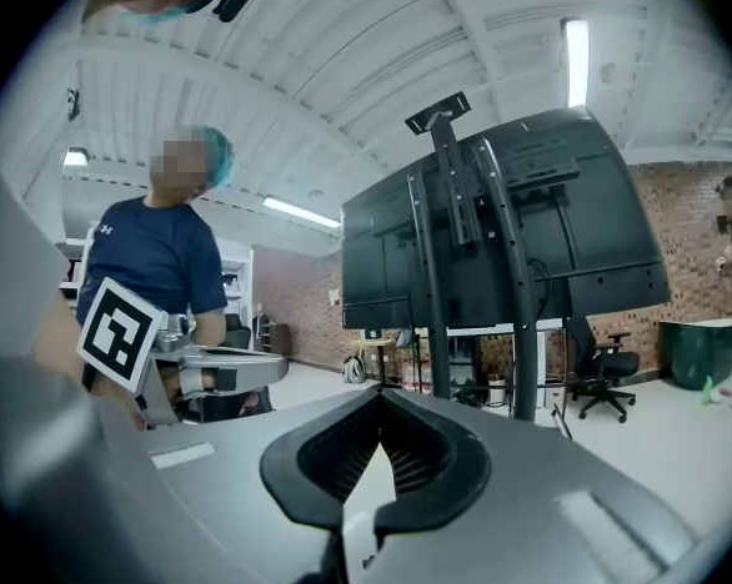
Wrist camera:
I need to know if the stand at pixel x=520, y=271 is closer than 0.6 metres to the camera. Yes
Is the spot at x=427, y=241 less than 0.9 metres out from the lens? Yes
quick q: the spot at x=377, y=177 farther from cam than the spot at x=276, y=253? No
Tell me if the spot at x=261, y=187 is nearer to the camera than 1.6 metres. No
From the stand at pixel x=520, y=271, how far is the spot at x=261, y=187, in m? Just the number. 2.95
